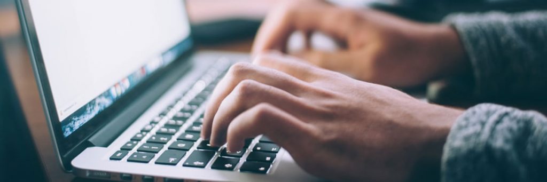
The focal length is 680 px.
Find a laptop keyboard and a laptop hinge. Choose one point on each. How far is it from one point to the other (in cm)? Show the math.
Laptop keyboard: pixel (187, 140), depth: about 48.1 cm
Laptop hinge: pixel (137, 107), depth: about 54.3 cm
Offset across the image: about 5.3 cm
Depth offset = 54.3 - 48.1 = 6.2 cm
Distance = sqrt(offset across the image^2 + depth offset^2) = sqrt(5.3^2 + 6.2^2) = 8.2 cm
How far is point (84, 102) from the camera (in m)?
0.483
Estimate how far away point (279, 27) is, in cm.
65.1
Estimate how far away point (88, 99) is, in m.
0.489
